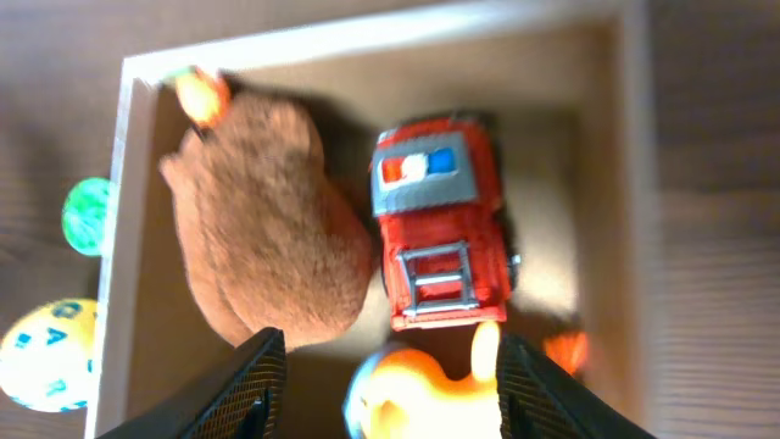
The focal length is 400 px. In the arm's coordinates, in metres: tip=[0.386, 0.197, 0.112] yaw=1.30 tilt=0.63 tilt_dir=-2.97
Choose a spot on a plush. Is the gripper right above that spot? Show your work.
Plush: at (274, 239)
Where the gripper would land: (431, 330)
Gap right in the image ≈ -0.054 m
Gap up in the image ≈ 0.033 m
Image right, in the arm's axes = (cos(yaw), sin(yaw)) = (cos(1.30), sin(1.30)) = (0.267, 0.964)
Image up, in the arm's axes = (-sin(yaw), cos(yaw)) = (-0.964, 0.267)
Move = gap right × image right + gap up × image up = -0.054 × (0.267, 0.964) + 0.033 × (-0.964, 0.267) = (-0.046, -0.043) m
New position = tip + move = (0.386, 0.197) + (-0.046, -0.043) = (0.340, 0.154) m
Length of the move = √((-0.046)² + (-0.043)²) = 0.063 m
Lined up (within 0.02 m)? 0.063 ≥ 0.02, so no
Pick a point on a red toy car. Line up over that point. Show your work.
Red toy car: at (436, 200)
Where the gripper would land: (431, 330)
Gap right in the image ≈ 0.004 m
Gap up in the image ≈ 0.048 m
Image right, in the arm's axes = (cos(yaw), sin(yaw)) = (cos(1.30), sin(1.30)) = (0.267, 0.964)
Image up, in the arm's axes = (-sin(yaw), cos(yaw)) = (-0.964, 0.267)
Move = gap right × image right + gap up × image up = 0.004 × (0.267, 0.964) + 0.048 × (-0.964, 0.267) = (-0.045, 0.017) m
New position = tip + move = (0.386, 0.197) + (-0.045, 0.017) = (0.341, 0.214) m
Length of the move = √((-0.045)² + 0.017²) = 0.048 m
Already lined up (within 0.02 m)? 0.048 ≥ 0.02, so no
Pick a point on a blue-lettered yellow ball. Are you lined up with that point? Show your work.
Blue-lettered yellow ball: at (46, 383)
Where the gripper would land: (431, 330)
Gap right in the image ≈ -0.212 m
Gap up in the image ≈ -0.040 m
Image right, in the arm's axes = (cos(yaw), sin(yaw)) = (cos(1.30), sin(1.30)) = (0.267, 0.964)
Image up, in the arm's axes = (-sin(yaw), cos(yaw)) = (-0.964, 0.267)
Move = gap right × image right + gap up × image up = -0.212 × (0.267, 0.964) + (-0.040) × (-0.964, 0.267) = (-0.018, -0.215) m
New position = tip + move = (0.386, 0.197) + (-0.018, -0.215) = (0.368, -0.018) m
Length of the move = √((-0.018)² + (-0.215)²) = 0.216 m
Lined up (within 0.02 m)? 0.216 ≥ 0.02, so no
